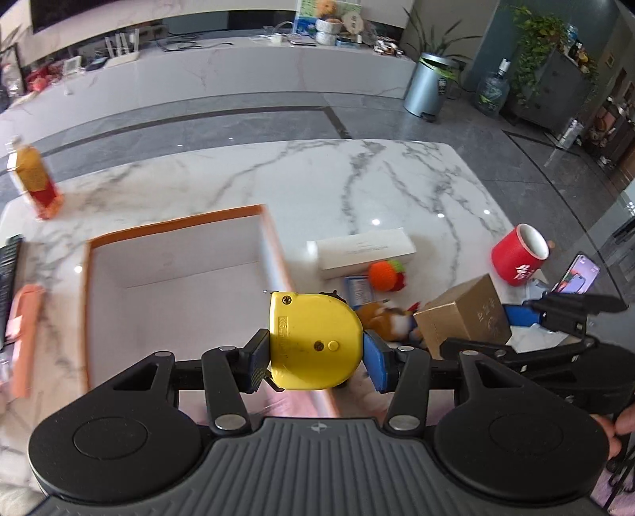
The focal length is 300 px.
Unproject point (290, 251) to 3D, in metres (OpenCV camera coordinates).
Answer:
(-0.040, -0.021, 0.433)

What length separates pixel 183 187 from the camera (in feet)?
1.54

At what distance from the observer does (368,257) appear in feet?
1.36

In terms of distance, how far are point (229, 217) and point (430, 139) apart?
1560 mm

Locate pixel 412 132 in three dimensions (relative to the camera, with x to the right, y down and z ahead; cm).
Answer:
(53.4, -75.8, 150.7)

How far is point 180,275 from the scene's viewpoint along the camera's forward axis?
0.37 metres

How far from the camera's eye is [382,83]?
5.327ft

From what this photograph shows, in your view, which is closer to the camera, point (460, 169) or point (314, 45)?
point (460, 169)

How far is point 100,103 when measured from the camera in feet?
3.67

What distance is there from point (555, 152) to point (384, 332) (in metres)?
3.25

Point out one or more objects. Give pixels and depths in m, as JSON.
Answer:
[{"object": "orange knitted toy", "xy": [387, 274], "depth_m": 0.395}, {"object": "red mug", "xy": [520, 254], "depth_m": 0.419}, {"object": "plush toy", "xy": [387, 324], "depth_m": 0.326}, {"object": "orange-rimmed box", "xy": [175, 286], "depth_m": 0.365}, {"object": "long white box", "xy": [363, 252], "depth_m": 0.418}, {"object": "marble table", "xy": [357, 183], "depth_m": 0.543}]

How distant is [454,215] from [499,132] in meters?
2.04

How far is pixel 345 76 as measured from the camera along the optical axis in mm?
1522

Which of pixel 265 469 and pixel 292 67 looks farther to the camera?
pixel 292 67

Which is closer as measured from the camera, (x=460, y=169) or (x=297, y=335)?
(x=297, y=335)

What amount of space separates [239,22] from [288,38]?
32.9 cm

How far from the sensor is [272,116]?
4.431ft

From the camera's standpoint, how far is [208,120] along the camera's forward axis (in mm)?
1267
